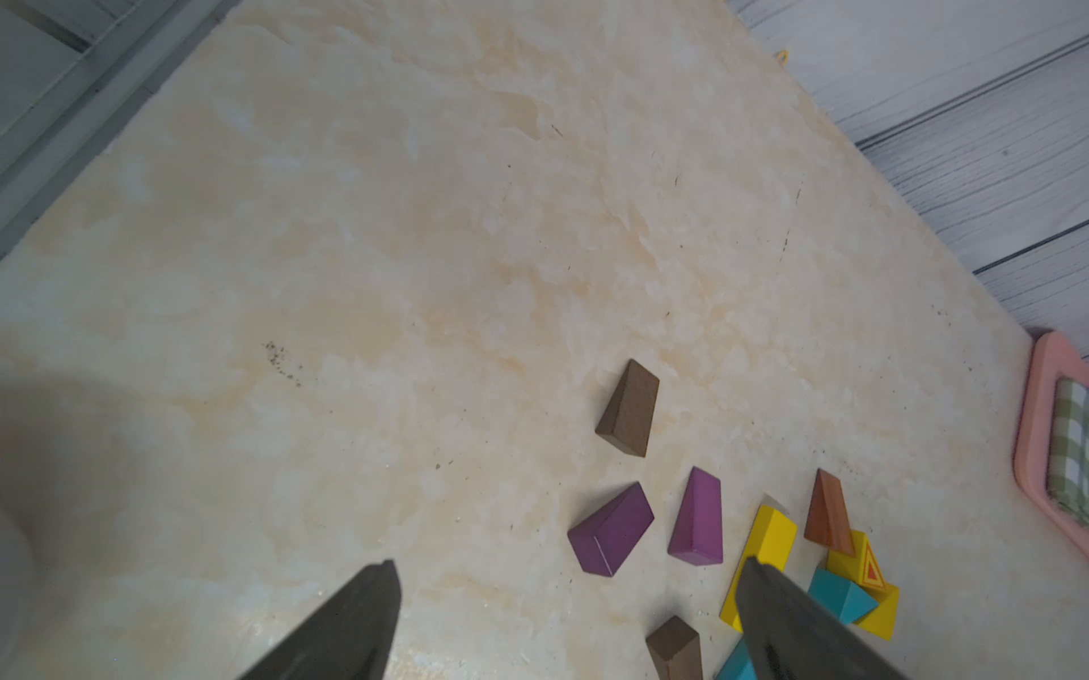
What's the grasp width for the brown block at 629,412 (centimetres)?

3.2 cm

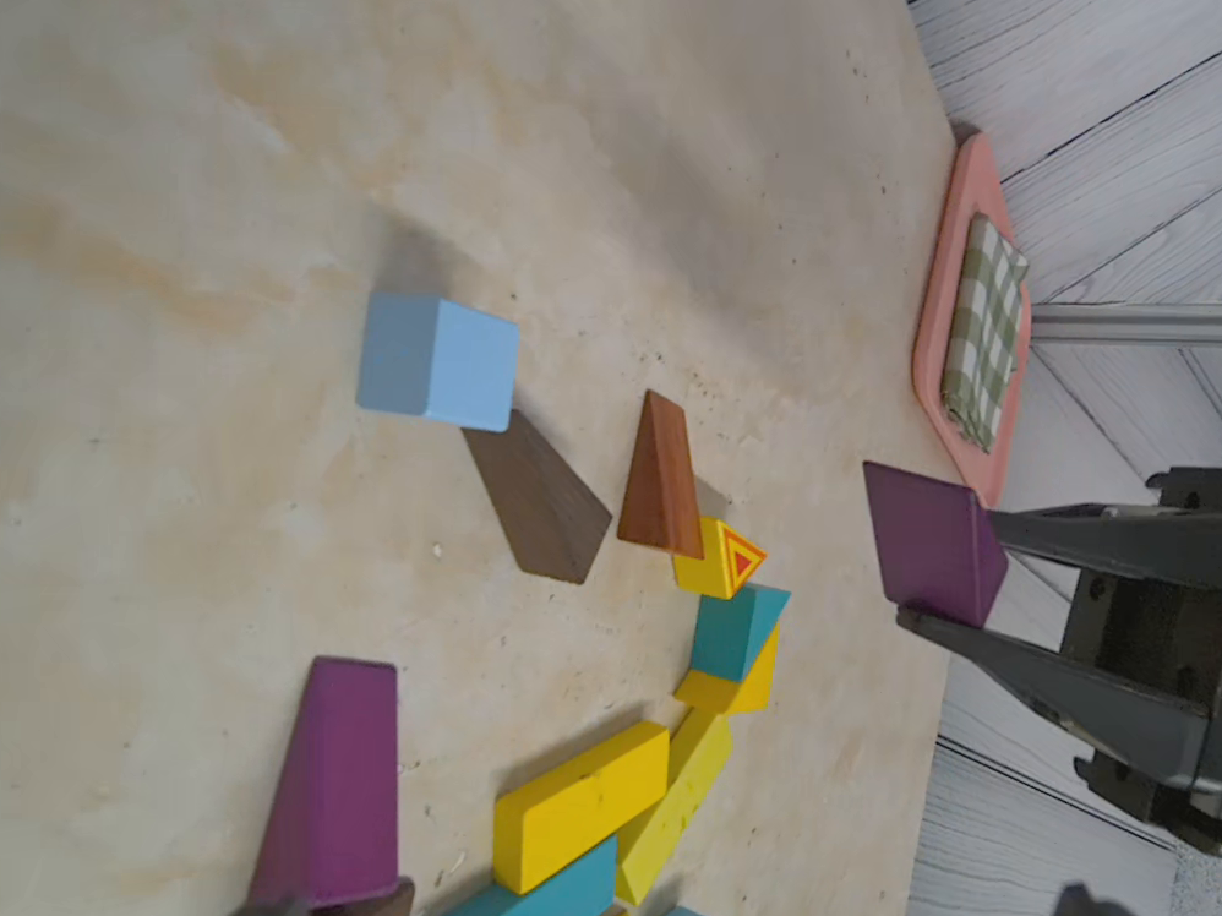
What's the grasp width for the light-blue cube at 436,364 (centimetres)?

3.0 cm

